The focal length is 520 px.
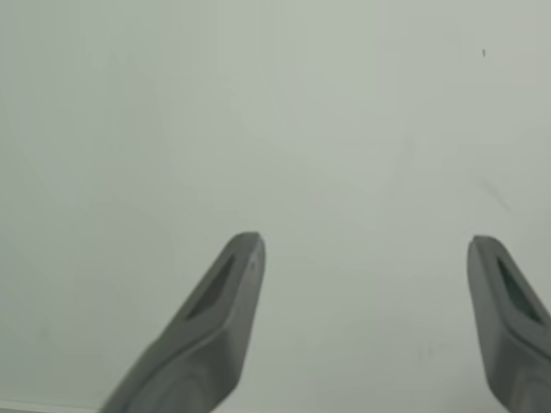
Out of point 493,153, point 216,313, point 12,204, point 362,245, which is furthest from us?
point 12,204

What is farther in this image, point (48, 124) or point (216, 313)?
point (48, 124)

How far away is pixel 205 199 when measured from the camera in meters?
0.69

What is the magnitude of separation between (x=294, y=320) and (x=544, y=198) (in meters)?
0.36

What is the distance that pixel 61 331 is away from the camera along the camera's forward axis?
0.81m

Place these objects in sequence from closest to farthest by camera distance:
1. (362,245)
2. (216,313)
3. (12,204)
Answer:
1. (216,313)
2. (362,245)
3. (12,204)

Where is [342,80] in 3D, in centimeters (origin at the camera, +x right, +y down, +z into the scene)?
(7.6, -14.5, 59.4)

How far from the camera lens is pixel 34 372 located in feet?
2.78

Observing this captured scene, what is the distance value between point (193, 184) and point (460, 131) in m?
0.34

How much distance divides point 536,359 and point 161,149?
2.099 ft

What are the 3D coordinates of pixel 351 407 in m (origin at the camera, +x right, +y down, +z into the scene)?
(0.107, 0.287, 0.728)

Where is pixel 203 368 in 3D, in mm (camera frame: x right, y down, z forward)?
(-11, 26, 84)

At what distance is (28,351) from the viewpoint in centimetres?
83.8

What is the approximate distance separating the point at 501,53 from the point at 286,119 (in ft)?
0.84

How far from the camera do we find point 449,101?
0.57 metres

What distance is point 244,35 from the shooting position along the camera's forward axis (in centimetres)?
60.9

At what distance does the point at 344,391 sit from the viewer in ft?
2.37

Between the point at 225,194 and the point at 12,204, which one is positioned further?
the point at 12,204

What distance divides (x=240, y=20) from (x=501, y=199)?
0.36 meters

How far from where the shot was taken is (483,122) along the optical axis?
563 mm

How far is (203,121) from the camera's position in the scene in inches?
25.74

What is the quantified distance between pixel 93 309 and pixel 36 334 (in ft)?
0.36

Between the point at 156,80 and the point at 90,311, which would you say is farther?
the point at 90,311
